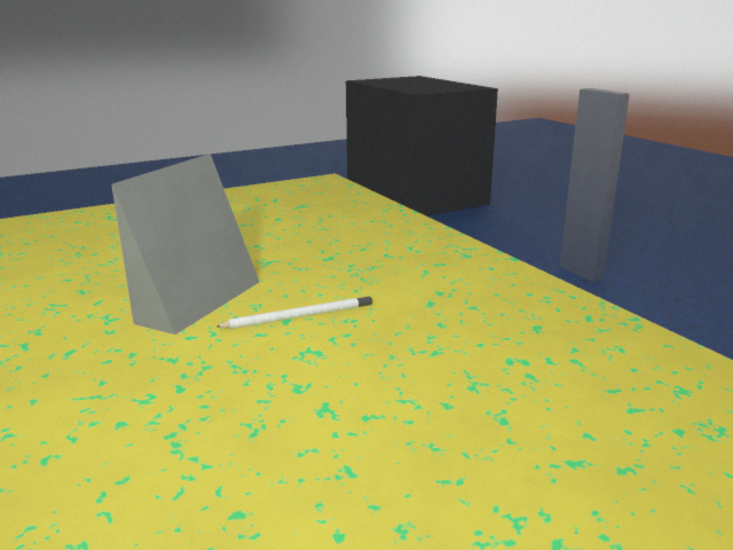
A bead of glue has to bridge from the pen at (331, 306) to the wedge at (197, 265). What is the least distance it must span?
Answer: 2.8 cm.
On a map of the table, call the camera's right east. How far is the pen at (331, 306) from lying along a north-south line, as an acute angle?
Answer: 69 degrees.
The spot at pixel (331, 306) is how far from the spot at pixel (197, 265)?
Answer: 13.1 cm.
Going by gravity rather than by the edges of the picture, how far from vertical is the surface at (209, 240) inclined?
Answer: 20 degrees.
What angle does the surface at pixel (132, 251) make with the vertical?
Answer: 1 degree.
